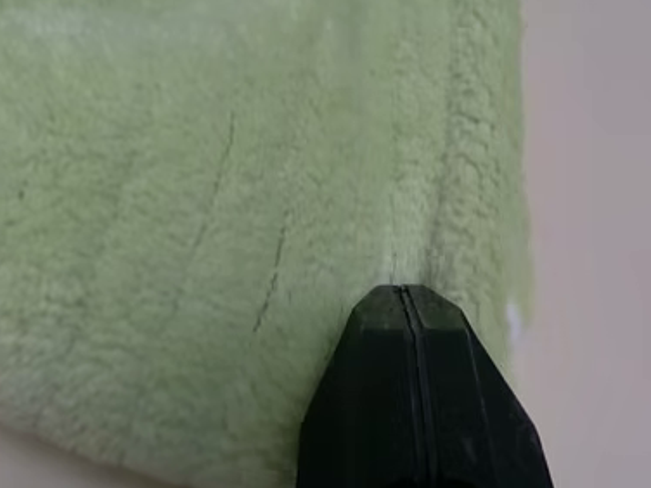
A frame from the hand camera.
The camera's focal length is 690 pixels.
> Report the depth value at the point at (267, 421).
Roughly 142 millimetres.
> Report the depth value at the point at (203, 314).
Roughly 148 millimetres.
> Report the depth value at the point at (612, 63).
Roughly 162 millimetres.
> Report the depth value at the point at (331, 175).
Roughly 171 millimetres.
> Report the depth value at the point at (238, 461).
Roughly 140 millimetres.
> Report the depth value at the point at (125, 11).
Roughly 178 millimetres.
